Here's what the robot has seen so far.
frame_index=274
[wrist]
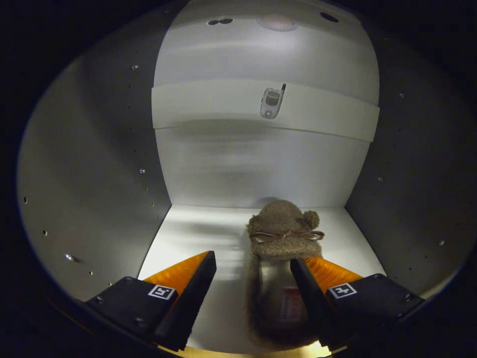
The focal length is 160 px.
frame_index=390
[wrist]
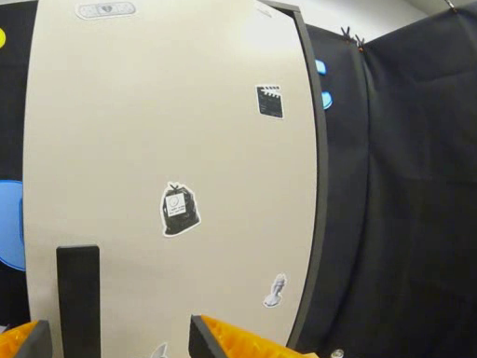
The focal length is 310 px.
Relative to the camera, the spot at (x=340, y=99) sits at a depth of 1179 millimetres.
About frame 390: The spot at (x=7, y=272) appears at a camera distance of 641 millimetres.
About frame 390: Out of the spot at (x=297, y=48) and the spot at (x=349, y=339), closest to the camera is the spot at (x=297, y=48).
